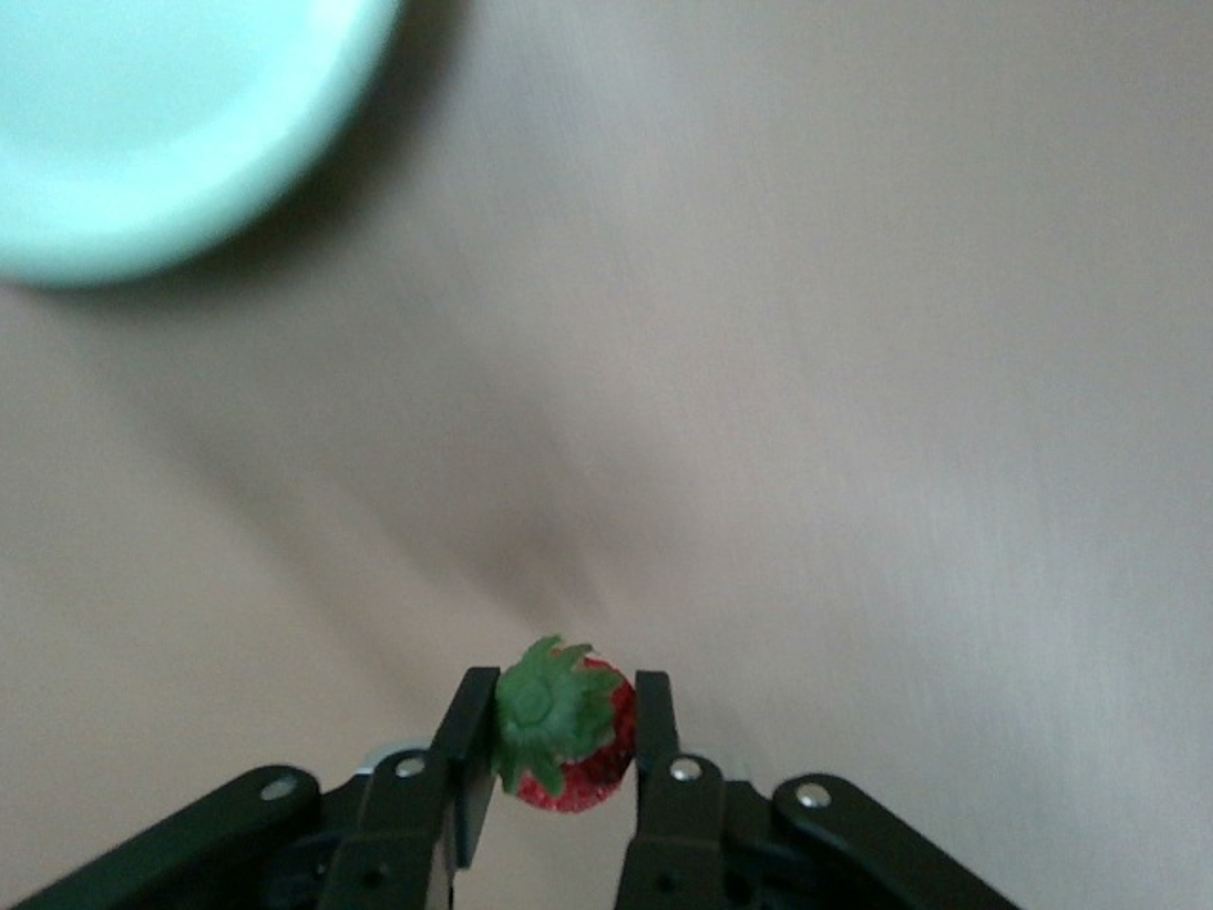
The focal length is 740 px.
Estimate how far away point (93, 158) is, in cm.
19.5
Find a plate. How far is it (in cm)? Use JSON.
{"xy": [152, 135], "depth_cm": 19.3}
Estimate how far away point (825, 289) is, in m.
0.187
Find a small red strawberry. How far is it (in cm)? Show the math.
Location: (569, 730)
Endpoints: (561, 812), (567, 645)
Size in the image = sqrt((567 - 561)**2 + (812 - 645)**2) = 167 px
True size ~ 3.1 cm
Distance = focal length * true size / size in the image = 740 * 3.1 / 167 = 13.7 cm
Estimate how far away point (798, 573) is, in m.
0.198
